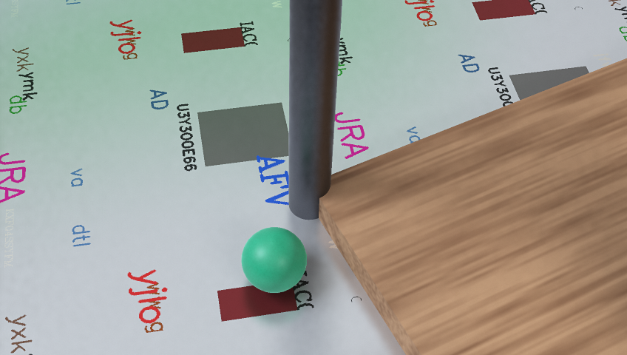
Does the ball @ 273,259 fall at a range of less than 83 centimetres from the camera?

yes

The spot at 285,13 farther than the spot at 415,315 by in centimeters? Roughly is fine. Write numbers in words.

fourteen centimetres

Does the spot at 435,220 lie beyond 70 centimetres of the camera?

no

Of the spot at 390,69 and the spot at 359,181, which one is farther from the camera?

the spot at 390,69

